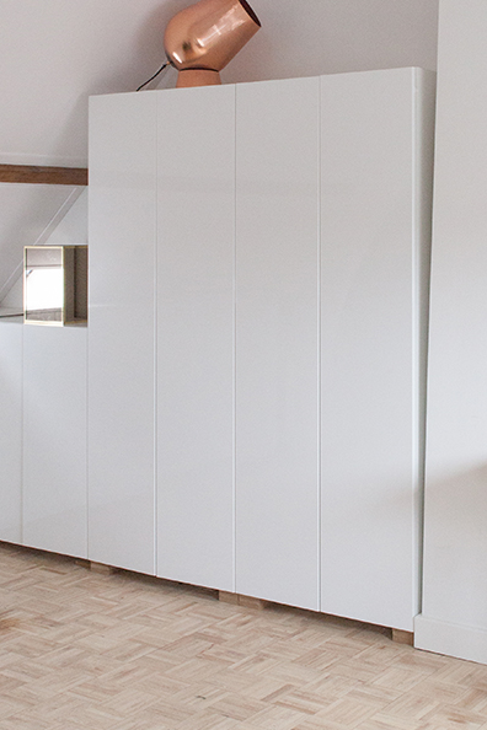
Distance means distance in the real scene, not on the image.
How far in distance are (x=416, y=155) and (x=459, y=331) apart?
0.62 metres

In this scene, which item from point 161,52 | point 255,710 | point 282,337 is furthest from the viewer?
point 161,52

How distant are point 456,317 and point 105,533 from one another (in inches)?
75.3

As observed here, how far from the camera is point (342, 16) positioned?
15.1 feet

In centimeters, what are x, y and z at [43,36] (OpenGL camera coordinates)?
(-82, 134, -451)

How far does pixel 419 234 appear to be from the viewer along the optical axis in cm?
379

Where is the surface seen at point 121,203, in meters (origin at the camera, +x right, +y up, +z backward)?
(-0.50, 0.67, -4.60)

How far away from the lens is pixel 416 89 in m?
3.70

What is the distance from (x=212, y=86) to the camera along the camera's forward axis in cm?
430

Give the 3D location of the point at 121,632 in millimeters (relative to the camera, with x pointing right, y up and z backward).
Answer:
(-435, -956, -4233)

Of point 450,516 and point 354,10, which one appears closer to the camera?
point 450,516

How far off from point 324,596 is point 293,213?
1.40 meters

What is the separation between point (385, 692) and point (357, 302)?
4.19ft

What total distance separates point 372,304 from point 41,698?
5.43ft

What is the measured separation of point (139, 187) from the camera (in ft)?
14.9

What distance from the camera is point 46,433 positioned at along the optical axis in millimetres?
4991

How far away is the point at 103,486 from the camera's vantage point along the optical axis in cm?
482

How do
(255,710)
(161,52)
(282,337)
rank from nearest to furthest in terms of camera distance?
(255,710) → (282,337) → (161,52)

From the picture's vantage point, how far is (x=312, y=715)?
137 inches

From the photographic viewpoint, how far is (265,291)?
13.7 ft

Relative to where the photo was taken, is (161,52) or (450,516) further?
(161,52)

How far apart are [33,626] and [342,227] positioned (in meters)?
1.86

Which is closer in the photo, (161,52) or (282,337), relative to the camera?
(282,337)
